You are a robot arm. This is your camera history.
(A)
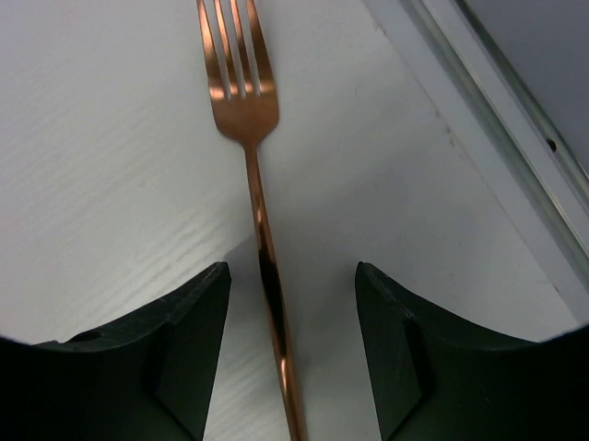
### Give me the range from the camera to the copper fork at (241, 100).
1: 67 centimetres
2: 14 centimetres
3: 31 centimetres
2

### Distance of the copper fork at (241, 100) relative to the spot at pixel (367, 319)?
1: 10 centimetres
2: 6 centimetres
1

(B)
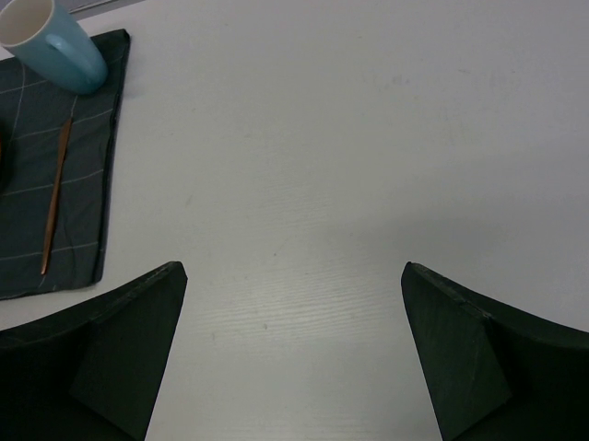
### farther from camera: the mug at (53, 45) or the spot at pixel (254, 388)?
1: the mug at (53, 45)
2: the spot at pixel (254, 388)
1

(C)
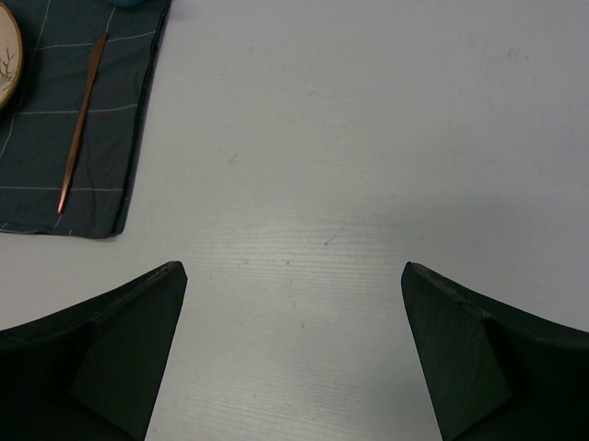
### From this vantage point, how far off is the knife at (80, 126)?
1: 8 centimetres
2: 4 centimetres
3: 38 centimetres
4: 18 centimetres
3

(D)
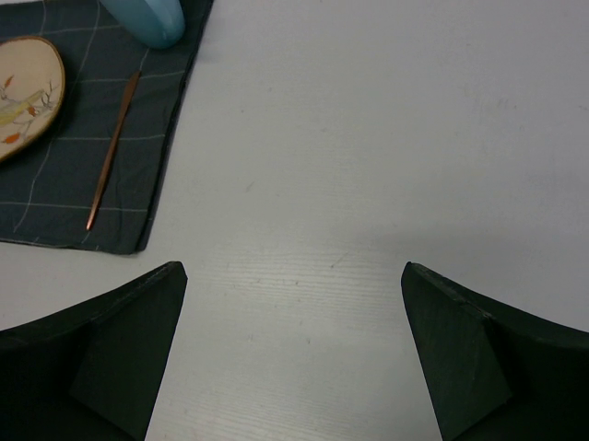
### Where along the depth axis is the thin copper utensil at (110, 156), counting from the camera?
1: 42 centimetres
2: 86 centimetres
1

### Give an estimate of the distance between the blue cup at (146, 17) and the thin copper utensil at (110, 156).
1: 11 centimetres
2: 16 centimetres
2

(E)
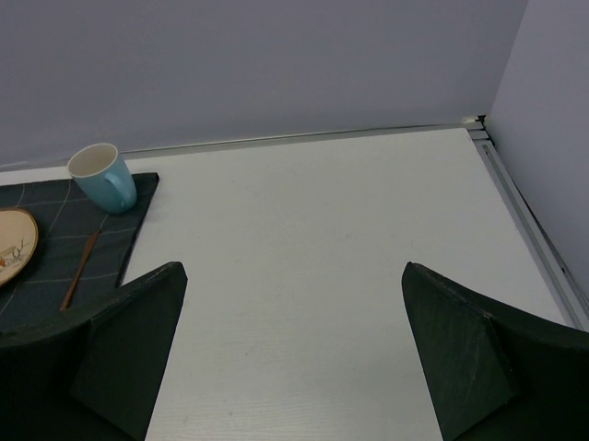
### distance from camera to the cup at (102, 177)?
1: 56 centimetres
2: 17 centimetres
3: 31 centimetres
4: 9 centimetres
1

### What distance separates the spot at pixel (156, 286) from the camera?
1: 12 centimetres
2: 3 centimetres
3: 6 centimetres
1

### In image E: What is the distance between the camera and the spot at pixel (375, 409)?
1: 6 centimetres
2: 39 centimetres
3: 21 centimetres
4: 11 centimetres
2

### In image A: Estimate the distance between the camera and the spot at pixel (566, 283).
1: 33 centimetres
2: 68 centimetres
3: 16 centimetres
3

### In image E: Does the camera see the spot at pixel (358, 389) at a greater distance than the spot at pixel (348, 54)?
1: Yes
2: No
2

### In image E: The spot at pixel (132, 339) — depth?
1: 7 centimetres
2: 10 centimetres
2

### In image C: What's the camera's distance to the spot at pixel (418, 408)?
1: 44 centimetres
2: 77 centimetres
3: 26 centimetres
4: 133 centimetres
3

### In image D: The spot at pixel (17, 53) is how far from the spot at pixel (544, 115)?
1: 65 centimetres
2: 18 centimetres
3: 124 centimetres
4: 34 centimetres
1

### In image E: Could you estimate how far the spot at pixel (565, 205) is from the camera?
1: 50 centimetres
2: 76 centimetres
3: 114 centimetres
1

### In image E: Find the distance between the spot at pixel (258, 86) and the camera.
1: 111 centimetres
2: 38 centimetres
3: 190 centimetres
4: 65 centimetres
4

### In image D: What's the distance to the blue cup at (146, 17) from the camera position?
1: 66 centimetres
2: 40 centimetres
2

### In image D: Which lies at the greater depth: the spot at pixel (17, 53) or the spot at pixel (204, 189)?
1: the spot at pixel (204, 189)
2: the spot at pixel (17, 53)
2

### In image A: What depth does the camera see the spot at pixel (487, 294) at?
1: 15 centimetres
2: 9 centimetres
1

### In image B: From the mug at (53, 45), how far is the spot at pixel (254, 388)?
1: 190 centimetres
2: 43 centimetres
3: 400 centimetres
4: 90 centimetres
2

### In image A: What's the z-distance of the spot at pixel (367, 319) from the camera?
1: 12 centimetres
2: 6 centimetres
1

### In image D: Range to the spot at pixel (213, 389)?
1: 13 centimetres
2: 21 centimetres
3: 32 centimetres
3

